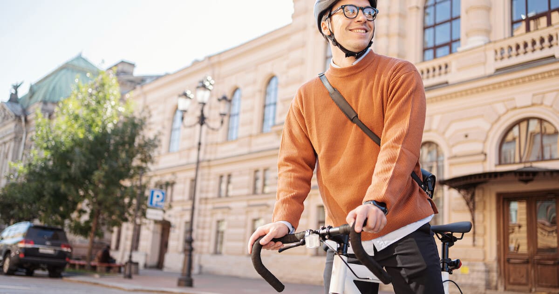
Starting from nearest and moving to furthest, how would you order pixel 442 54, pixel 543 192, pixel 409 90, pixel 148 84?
pixel 409 90
pixel 543 192
pixel 442 54
pixel 148 84

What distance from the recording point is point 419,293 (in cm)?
203

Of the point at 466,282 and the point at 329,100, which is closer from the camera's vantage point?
the point at 329,100

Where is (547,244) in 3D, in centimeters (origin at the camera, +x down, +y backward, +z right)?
(252, -1334, 694)

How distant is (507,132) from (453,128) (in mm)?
1608

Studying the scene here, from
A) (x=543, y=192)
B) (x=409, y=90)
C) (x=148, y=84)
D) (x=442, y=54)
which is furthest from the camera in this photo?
(x=148, y=84)

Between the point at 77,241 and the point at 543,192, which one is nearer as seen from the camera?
the point at 543,192

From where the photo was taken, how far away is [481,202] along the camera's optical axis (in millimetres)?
14406

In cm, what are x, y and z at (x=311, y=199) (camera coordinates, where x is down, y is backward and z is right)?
(207, -2011, 125)

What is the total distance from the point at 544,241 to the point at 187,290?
9620 millimetres

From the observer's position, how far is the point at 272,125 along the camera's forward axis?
22.3 metres

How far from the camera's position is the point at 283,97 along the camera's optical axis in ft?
71.4

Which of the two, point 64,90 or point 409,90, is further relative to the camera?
point 64,90

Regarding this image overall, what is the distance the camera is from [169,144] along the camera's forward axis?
31922 millimetres

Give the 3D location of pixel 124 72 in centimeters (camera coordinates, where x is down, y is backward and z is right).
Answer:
(-624, -4322, -1301)

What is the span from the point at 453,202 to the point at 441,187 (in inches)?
30.9

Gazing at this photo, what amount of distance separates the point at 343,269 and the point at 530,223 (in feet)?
44.3

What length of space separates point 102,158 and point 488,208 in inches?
676

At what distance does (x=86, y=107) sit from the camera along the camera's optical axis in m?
24.9

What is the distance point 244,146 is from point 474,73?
43.0ft

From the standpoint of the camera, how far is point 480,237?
14.2 m

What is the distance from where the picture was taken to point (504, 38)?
15.1 meters

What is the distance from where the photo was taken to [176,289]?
46.9 ft
